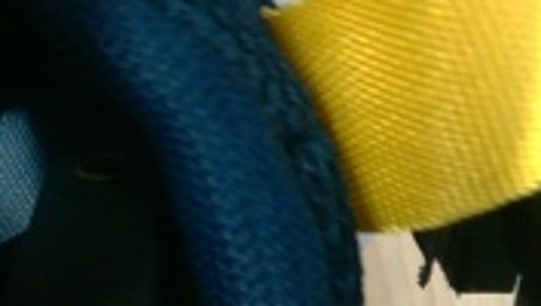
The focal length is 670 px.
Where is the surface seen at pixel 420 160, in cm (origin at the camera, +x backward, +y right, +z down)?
(-7.5, 1.7, 0.1)

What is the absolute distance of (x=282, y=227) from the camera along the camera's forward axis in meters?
0.070

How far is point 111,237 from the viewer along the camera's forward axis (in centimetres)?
6.9

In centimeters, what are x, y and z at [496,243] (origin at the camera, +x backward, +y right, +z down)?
(-8.7, 2.9, 1.1)

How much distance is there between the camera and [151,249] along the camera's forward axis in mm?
67

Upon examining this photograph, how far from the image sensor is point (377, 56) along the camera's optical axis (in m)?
0.073

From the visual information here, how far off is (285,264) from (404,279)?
10.76 inches

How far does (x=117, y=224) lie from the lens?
2.80 inches

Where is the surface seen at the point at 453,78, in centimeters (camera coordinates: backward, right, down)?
(-7.1, 2.0, -0.8)

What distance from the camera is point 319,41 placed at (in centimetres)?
7.6

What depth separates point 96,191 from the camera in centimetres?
7.6

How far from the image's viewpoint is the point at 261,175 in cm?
7.0

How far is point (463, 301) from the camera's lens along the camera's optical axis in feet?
1.078
